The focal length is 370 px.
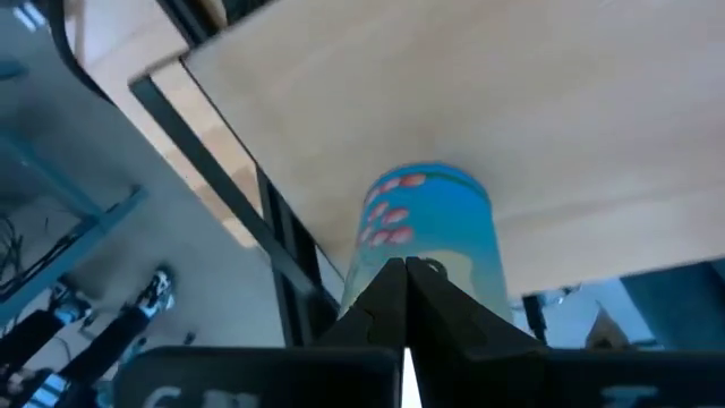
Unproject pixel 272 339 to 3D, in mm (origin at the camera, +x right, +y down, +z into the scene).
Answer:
(-516, 728, 2025)

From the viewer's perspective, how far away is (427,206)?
0.501 feet

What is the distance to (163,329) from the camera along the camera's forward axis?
198.3 cm

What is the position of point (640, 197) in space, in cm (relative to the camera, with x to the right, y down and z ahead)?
(12.8, -0.5, 16.9)

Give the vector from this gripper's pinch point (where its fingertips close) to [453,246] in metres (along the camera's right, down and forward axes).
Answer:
(0.023, -0.005, 0.028)

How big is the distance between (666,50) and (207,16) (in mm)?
287

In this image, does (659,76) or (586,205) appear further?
(586,205)

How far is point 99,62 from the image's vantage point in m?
0.324

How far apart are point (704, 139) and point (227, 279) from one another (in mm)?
1812

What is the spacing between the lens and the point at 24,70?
1.196 m

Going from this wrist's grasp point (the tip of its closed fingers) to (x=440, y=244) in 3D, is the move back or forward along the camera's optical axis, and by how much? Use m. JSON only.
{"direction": "forward", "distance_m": 0.028}

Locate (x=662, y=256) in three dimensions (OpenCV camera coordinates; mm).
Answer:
(154, 25, 188)

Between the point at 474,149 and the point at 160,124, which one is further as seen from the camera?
the point at 474,149

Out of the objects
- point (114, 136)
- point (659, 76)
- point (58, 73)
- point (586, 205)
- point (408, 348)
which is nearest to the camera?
point (408, 348)

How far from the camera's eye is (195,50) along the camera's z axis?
15.8 centimetres

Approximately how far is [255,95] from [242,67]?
0.042ft

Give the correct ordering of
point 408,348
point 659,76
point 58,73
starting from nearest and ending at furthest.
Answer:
point 408,348 < point 659,76 < point 58,73

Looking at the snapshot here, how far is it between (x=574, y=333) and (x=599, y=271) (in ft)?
4.290

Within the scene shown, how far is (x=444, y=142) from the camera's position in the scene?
0.166 m

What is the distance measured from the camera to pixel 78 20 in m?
0.300

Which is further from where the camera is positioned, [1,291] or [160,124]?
[1,291]

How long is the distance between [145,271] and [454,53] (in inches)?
79.35

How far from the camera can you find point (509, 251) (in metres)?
0.200

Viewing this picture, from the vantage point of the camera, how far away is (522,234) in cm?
19.2

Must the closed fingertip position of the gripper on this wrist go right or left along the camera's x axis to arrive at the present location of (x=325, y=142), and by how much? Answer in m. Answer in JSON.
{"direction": "left", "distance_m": 0.029}

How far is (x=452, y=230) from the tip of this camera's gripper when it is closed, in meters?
0.043

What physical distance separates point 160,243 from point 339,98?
174.9cm
